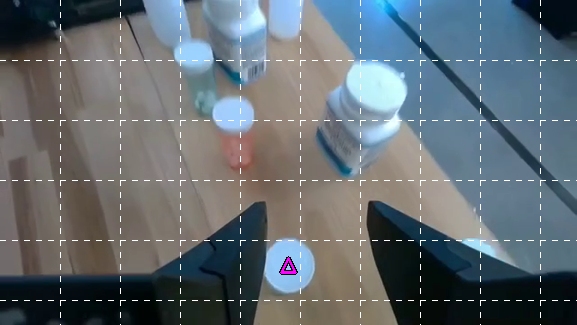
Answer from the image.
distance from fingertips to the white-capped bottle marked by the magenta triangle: 5 cm.
